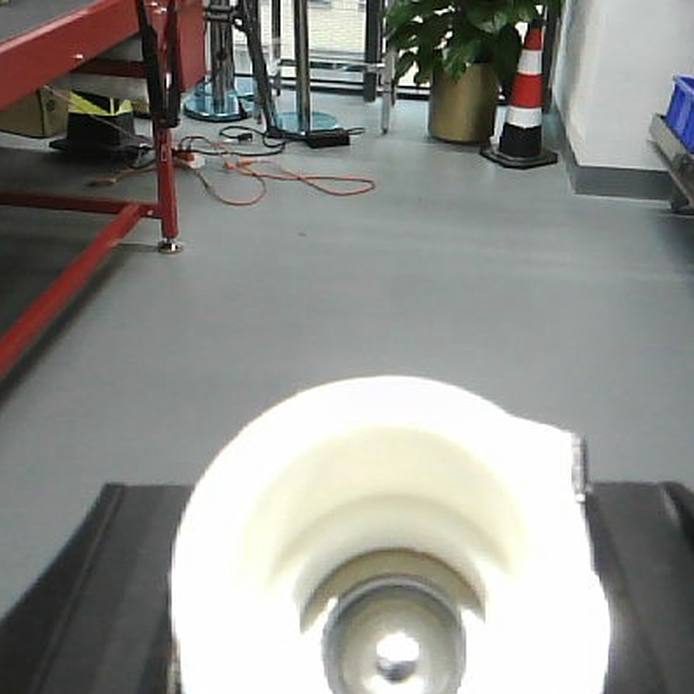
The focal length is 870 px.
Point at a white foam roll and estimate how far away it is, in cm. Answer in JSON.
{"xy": [353, 468], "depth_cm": 10.9}
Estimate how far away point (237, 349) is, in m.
2.142
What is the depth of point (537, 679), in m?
0.088
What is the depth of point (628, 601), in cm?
8.9
